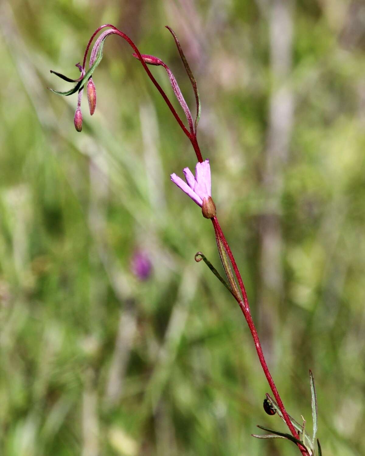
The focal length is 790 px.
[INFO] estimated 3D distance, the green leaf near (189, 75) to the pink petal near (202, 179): 0.03 m
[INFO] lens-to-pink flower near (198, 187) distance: 0.21 m
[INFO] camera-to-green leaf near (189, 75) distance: 0.21 m
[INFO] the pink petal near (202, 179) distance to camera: 0.21 m
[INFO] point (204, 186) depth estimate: 0.21 m
